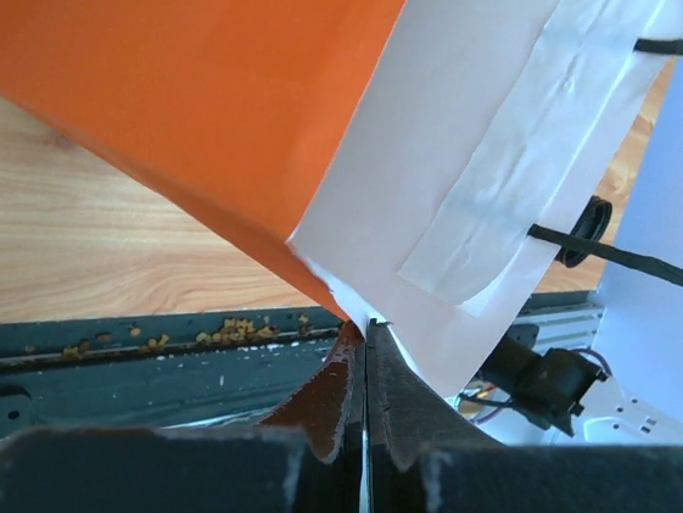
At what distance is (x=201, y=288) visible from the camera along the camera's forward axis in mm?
402

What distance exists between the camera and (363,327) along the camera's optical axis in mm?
135

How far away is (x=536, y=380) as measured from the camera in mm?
584

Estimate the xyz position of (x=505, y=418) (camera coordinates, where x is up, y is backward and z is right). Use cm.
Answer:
(-23.4, -74.0, 23.8)

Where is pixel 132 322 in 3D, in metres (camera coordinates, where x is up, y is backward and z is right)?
(-0.048, -0.387, -0.151)

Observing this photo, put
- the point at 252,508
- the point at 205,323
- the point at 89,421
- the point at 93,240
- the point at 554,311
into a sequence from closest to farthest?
the point at 252,508 < the point at 93,240 < the point at 89,421 < the point at 205,323 < the point at 554,311

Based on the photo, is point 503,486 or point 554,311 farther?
point 554,311

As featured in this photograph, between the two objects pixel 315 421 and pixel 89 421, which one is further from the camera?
pixel 89 421

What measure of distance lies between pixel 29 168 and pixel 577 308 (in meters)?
0.755

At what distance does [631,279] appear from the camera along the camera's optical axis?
820 mm

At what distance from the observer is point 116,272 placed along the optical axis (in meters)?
0.360

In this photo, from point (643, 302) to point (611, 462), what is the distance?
0.902m

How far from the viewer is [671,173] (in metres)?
0.776

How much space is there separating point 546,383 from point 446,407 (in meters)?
0.544

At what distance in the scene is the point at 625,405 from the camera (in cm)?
52.5

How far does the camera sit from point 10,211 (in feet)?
1.025

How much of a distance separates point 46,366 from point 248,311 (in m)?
0.151

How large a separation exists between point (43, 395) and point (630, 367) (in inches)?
32.06

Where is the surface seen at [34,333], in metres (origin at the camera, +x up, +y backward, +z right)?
(-0.050, -0.352, -0.200)

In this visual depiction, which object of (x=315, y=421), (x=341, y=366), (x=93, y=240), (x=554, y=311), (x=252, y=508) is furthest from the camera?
(x=554, y=311)

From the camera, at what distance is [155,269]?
0.375m

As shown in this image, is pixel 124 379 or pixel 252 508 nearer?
pixel 252 508

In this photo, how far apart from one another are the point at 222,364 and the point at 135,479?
1.372ft
